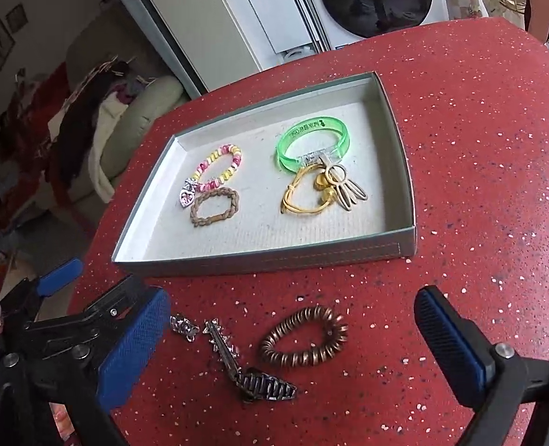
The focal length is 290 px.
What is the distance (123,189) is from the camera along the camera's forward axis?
0.458 m

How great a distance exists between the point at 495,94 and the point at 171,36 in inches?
45.25

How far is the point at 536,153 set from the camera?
172 mm

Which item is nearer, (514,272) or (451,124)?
(514,272)

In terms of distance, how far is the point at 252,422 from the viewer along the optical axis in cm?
16.5

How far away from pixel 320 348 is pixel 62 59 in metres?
2.436

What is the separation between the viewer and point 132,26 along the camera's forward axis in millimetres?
1140

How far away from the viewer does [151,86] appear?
1.057 m

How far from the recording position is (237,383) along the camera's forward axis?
0.188 metres

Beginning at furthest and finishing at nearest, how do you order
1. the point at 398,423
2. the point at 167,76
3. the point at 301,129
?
the point at 167,76, the point at 301,129, the point at 398,423

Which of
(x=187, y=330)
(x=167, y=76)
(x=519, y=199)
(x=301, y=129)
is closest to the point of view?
(x=519, y=199)

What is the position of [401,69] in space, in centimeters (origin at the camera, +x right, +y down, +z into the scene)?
(16.8, -20.4, 32.1)

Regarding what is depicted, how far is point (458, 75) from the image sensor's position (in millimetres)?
270

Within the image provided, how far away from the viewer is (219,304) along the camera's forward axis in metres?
0.235

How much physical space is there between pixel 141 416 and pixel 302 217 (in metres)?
0.234

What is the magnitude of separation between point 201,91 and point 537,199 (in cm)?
127.1

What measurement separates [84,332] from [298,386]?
0.139m

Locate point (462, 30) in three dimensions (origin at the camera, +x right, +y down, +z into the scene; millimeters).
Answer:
(306, -313, 322)

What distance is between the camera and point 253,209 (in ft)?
0.906

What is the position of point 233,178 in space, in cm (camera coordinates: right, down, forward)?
(-4.6, -4.9, 31.8)

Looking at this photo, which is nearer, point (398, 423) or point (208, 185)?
point (398, 423)

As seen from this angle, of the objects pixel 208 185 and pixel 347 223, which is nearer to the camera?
pixel 347 223

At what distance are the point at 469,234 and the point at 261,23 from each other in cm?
135.8
